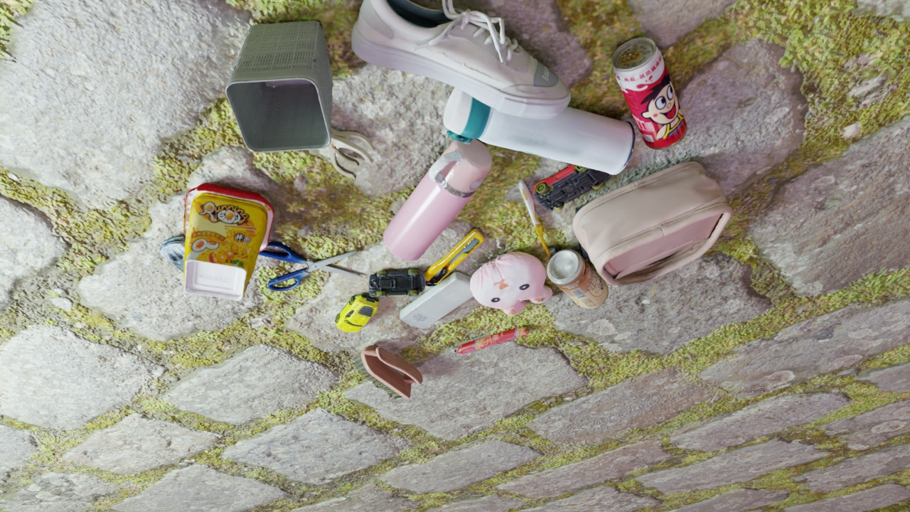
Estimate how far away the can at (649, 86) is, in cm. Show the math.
Endpoints: (629, 39), (668, 146)
True span ≈ 13.1 cm
Span in pixels = √((668 - 629)² + (146 - 39)²) = 114 px
Focal length ≈ 650 px
Distance = focal length · true span / span in pixels = 650 · 13.1 / 114 = 74.7 cm
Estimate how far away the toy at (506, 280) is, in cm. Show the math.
Endpoints: (473, 297), (544, 266)
True span ≈ 12.4 cm
Span in pixels = √((544 - 473)² + (297 - 266)²) = 77 px
Distance = focal length · true span / span in pixels = 650 · 12.4 / 77 = 104.7 cm
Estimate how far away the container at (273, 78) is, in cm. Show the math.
Endpoints: (279, 22), (279, 151)
True span ≈ 13.4 cm
Span in pixels = 151 - 22 = 129 px
Distance = focal length · true span / span in pixels = 650 · 13.4 / 129 = 67.5 cm
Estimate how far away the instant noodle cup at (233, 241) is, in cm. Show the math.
Endpoints: (227, 187), (228, 299)
True span ≈ 15.0 cm
Span in pixels = √((228 - 227)² + (299 - 187)²) = 112 px
Distance = focal length · true span / span in pixels = 650 · 15.0 / 112 = 87.1 cm
